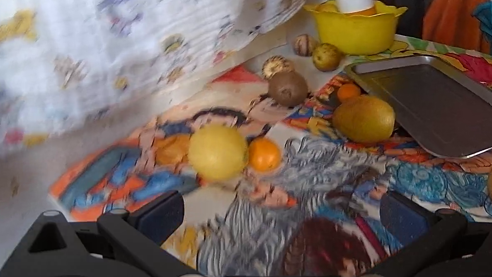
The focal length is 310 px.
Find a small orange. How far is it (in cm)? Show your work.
Location: (264, 153)
Edges: (265, 137), (265, 171)
Size in the image = 171 - 137 = 34 px
True size ≈ 3.3 cm
Depth = focal length · true size / size in the image = 310 · 3.3 / 34 = 30.1 cm
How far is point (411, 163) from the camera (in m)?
0.304
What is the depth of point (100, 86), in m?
0.277
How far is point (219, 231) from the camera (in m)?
0.225
